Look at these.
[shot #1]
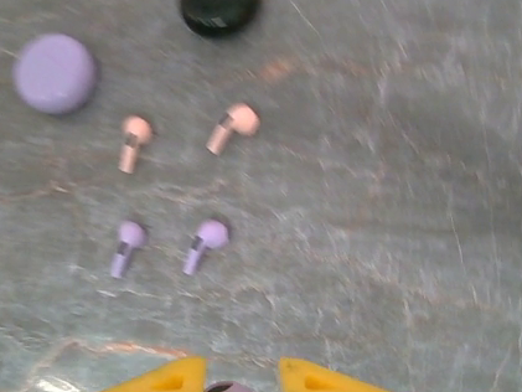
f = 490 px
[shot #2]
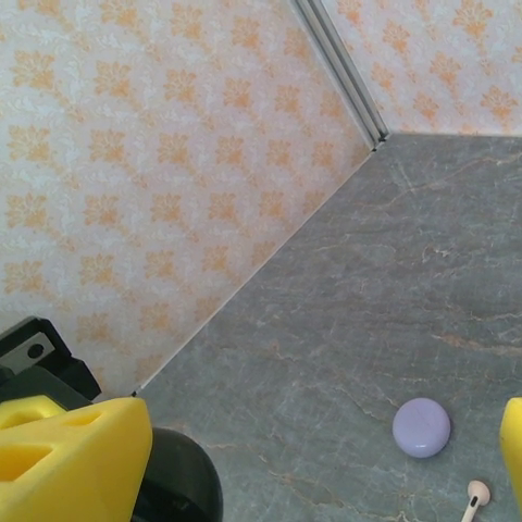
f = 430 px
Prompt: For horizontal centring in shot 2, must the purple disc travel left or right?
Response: Left.

